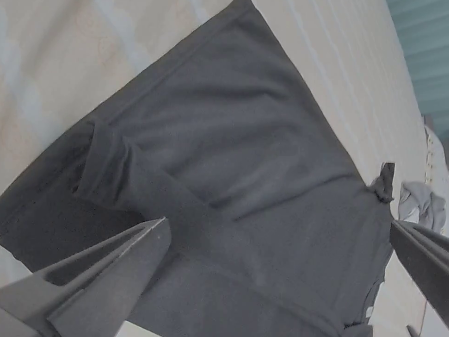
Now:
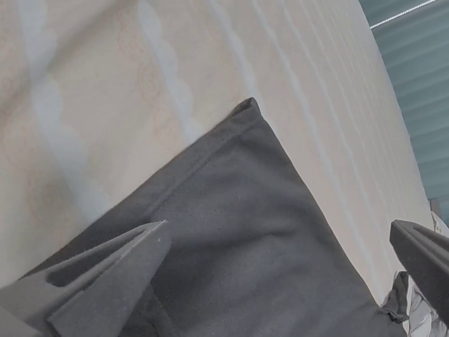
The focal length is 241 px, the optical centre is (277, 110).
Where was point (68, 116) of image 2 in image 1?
[119, 3]
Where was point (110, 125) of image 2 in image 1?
[147, 8]
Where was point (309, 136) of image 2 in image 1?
[295, 28]
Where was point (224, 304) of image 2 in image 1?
[233, 137]
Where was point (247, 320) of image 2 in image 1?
[251, 154]
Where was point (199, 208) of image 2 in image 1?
[212, 65]
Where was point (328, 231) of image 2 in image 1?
[314, 104]
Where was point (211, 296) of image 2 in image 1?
[224, 128]
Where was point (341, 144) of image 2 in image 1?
[327, 40]
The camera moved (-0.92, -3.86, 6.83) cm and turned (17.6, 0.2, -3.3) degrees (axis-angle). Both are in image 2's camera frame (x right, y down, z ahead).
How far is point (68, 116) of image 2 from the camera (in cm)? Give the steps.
Match in image 1: (119, 3)
Lens distortion: too large to triangulate
Estimated depth: about 9.5 cm
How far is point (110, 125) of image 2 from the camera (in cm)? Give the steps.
Match in image 1: (147, 8)
Lens distortion: too large to triangulate
Estimated depth: about 11.2 cm
